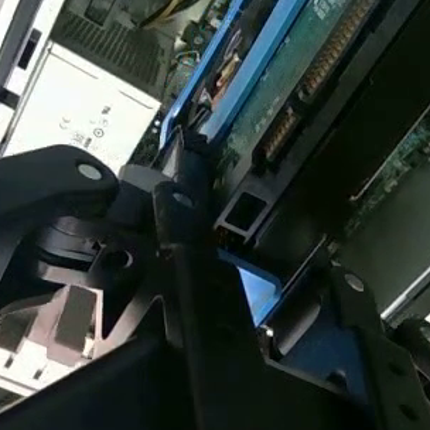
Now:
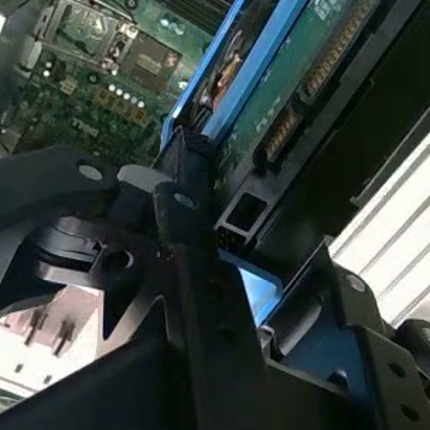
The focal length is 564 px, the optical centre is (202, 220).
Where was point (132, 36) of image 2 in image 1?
hidden
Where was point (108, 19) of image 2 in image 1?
hidden
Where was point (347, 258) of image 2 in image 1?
hidden
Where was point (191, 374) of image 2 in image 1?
on the gripper
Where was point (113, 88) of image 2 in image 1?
hidden
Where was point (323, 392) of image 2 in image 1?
on the gripper
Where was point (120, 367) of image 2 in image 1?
on the gripper
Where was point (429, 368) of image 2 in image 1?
on the gripper
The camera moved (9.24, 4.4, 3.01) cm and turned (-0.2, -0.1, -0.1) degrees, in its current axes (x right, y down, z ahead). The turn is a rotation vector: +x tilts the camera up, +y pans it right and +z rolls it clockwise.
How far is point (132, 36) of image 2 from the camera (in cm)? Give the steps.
In image 1: hidden, so can't triangulate
Estimated depth ≈ 47.3 cm
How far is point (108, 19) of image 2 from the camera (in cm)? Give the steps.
In image 1: hidden, so can't triangulate
Estimated depth ≈ 46.4 cm
